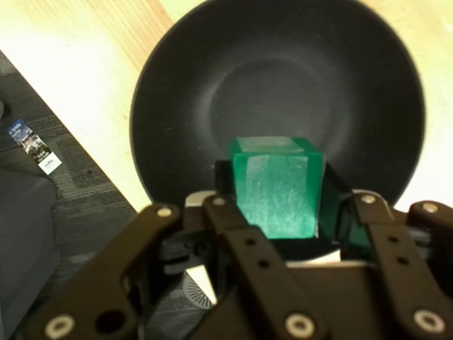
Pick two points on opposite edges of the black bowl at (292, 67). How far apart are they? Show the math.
Physical span ~ 18.0 cm
Edges: (132, 103), (423, 100)
Span in the image = sqrt((423 - 132)**2 + (103 - 100)**2) = 291 px
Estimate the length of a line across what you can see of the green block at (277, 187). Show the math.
Physical span ~ 3.7 cm
Edges: (235, 187), (320, 187)
Span in the image = 320 - 235 = 85 px
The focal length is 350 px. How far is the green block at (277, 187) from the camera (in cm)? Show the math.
Distance = focal length * physical span / span in the image = 350 * 3.7 / 85 = 15.2 cm
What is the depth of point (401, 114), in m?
0.221
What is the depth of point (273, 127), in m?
0.266
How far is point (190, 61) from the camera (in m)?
0.235
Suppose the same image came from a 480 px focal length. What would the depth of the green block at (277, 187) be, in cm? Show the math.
Distance = focal length * physical span / span in the image = 480 * 3.7 / 85 = 20.9 cm
